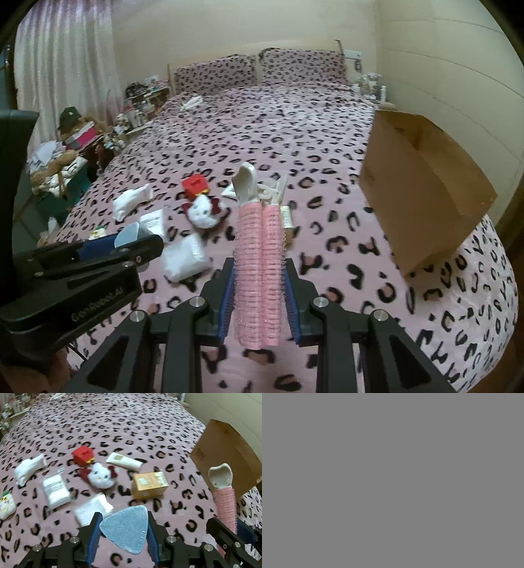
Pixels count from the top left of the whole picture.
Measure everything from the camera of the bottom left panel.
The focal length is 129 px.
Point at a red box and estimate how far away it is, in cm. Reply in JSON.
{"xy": [83, 455], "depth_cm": 36.5}
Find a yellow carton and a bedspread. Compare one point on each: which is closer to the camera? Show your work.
Yellow carton: at (149, 485), depth ≈ 29.7 cm
Bedspread: at (126, 429), depth ≈ 52.4 cm
Depths: 29.7 < 52.4
Closer to the camera: yellow carton
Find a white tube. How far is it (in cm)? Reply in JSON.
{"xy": [124, 463], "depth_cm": 37.0}
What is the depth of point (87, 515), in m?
0.264
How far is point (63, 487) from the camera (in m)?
0.300
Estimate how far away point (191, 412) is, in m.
1.447
